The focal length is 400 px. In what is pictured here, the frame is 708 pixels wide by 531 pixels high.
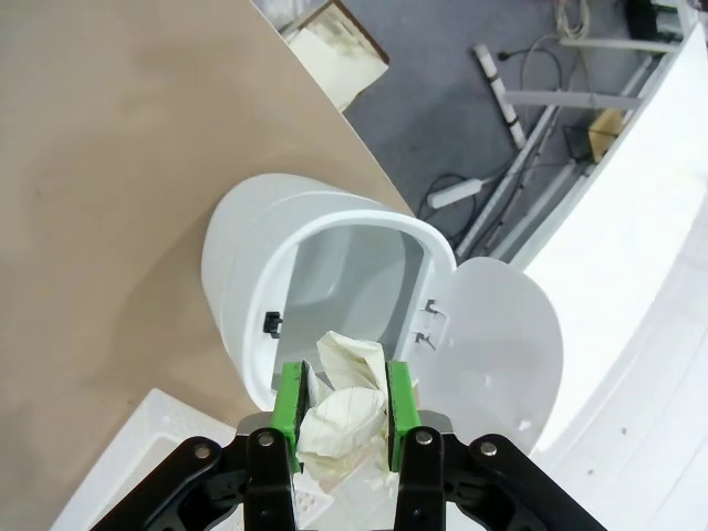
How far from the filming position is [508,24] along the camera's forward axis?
4.637 ft

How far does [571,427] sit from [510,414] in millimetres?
1315

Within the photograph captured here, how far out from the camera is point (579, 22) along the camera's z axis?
1.59 metres

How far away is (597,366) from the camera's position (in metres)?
0.82

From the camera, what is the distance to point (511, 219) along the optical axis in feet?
5.85

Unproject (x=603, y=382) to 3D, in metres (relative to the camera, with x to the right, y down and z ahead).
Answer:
(0.901, 0.383, 1.229)

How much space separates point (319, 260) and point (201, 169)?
0.12 m

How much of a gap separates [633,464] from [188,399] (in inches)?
52.28

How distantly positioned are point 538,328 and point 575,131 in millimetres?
2142

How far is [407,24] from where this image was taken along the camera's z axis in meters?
1.22

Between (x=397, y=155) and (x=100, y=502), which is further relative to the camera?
(x=397, y=155)

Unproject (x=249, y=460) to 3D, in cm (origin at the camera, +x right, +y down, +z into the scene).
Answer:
(-2.6, 4.5, 8.9)

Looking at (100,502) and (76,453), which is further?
(76,453)

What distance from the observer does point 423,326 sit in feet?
0.82

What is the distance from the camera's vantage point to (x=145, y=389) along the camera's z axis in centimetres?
30.9

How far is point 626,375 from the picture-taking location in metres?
1.19

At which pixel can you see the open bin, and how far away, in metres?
(238, 278), 0.199 metres
